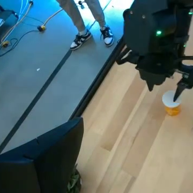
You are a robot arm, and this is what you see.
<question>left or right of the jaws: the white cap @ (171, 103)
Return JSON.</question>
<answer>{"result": "right"}</answer>
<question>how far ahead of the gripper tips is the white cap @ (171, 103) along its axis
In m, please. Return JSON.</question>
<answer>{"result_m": 0.290}</answer>
